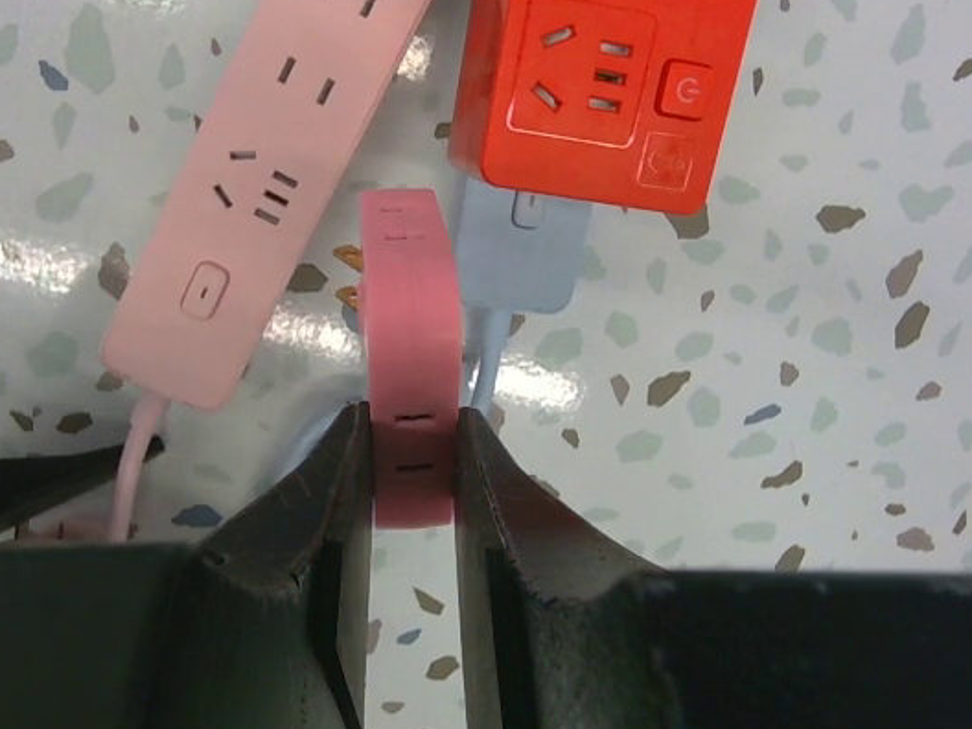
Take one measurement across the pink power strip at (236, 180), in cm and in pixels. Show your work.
Real size ≈ 4.3 cm
Endpoints: (187, 156), (317, 222)
Size in pixels = √((317 − 187)² + (222 − 156)²) = 146 px
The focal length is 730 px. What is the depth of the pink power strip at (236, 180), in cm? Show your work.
Distance = focal length × real size ÷ size in pixels = 730 × 4.3 ÷ 146 = 21.5 cm
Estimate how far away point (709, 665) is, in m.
0.03
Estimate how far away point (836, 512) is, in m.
0.33
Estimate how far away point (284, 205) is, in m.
0.22
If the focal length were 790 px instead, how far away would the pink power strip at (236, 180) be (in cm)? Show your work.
Distance = focal length × real size ÷ size in pixels = 790 × 4.3 ÷ 146 = 23.3 cm
